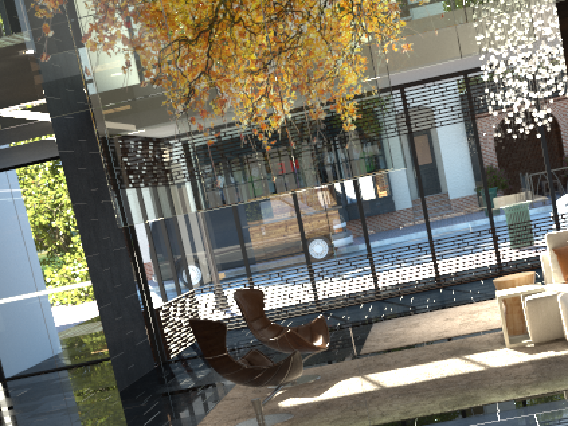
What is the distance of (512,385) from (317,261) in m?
1.29

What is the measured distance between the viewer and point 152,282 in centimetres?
666

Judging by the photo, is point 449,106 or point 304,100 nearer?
point 304,100

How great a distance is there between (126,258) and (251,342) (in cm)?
85

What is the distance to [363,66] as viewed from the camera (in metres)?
5.53

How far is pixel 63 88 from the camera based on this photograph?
5.73 metres

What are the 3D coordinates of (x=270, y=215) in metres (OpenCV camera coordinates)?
(-0.07, 0.03, 6.55)

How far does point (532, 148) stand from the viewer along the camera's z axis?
20.8 ft

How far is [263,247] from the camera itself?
6558mm

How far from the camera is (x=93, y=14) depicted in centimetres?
569

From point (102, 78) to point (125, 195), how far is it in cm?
55

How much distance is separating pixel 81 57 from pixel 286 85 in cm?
98

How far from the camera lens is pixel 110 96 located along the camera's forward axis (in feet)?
18.7

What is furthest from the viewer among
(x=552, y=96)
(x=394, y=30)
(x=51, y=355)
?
(x=51, y=355)

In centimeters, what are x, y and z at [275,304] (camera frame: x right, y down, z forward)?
(-5, 52, 656)

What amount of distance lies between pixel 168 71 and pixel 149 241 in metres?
1.30

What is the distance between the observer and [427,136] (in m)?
6.41

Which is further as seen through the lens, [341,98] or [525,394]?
[525,394]

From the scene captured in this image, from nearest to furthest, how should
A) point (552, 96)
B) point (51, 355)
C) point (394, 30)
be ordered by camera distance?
point (394, 30)
point (552, 96)
point (51, 355)

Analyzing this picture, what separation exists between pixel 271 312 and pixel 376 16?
1.85 meters

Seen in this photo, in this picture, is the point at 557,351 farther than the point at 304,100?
Yes

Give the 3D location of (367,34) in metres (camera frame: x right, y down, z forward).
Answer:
(0.39, -0.80, 5.52)

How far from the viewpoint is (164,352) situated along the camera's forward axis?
6.66 metres
